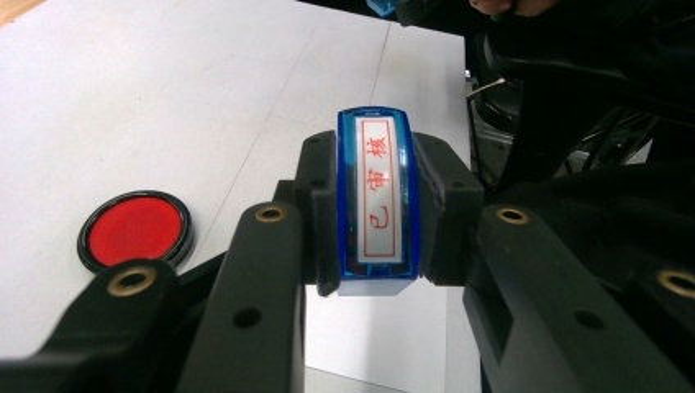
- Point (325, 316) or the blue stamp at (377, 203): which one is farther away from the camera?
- Point (325, 316)
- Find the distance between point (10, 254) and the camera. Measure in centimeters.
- Roughly 22.7cm
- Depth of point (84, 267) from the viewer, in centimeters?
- Roughly 22.8cm
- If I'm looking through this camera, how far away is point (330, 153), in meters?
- Roughly 0.092m
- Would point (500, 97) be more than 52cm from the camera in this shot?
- Yes
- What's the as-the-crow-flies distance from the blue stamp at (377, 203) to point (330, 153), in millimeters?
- Roughly 20mm
